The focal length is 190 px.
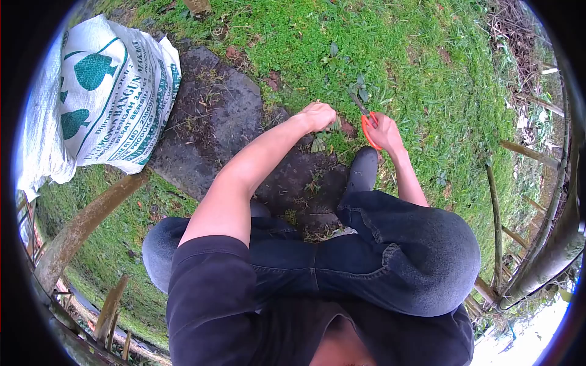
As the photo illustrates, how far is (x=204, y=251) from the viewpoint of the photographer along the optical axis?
177 mm

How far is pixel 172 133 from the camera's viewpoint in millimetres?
430

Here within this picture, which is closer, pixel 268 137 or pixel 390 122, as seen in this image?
pixel 268 137

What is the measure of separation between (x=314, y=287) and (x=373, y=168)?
38.3 cm

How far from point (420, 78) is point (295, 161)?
2.102 feet

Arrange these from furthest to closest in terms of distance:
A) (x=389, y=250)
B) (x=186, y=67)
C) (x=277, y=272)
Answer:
(x=186, y=67), (x=277, y=272), (x=389, y=250)

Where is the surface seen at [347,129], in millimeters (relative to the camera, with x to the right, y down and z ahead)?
(145, -192, 588)

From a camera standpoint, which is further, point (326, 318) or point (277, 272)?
point (277, 272)

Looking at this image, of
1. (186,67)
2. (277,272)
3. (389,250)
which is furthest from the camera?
(186,67)

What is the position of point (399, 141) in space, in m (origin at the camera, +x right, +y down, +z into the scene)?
(0.231, -0.111, 0.405)

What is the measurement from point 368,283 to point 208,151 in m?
0.50

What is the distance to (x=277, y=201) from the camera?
576 mm

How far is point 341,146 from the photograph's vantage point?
57.9 cm

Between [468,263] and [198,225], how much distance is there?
31.2cm

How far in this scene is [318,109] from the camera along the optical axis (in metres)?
0.46

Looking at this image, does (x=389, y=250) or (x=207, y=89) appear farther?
(x=207, y=89)

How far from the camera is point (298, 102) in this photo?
0.52m

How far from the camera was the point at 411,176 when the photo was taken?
1.235 feet

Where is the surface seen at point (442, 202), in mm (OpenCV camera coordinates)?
(747, 82, 814)

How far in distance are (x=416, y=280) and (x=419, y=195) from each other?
27.6 cm

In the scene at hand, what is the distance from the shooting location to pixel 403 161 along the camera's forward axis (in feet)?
1.26

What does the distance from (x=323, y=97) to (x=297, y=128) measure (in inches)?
7.90

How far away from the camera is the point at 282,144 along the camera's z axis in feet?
1.16
